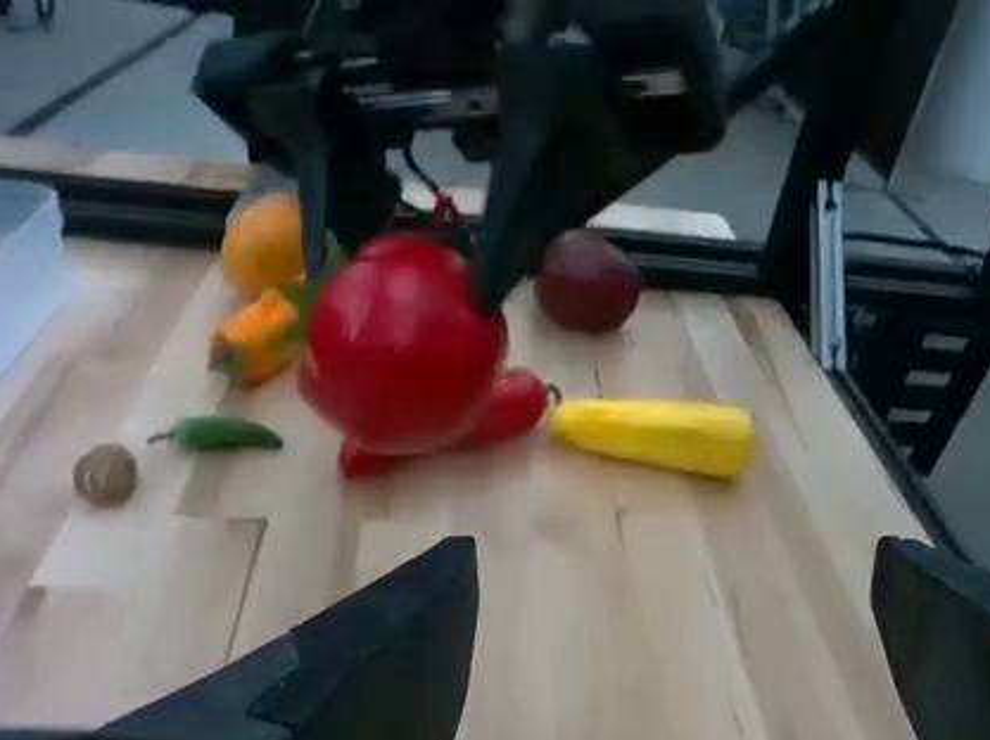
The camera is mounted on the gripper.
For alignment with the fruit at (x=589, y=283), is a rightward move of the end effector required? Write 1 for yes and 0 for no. 0
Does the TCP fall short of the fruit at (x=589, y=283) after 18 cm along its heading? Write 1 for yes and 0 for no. 1
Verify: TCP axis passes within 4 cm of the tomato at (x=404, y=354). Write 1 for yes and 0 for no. 0
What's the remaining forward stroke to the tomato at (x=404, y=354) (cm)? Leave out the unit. 11.3
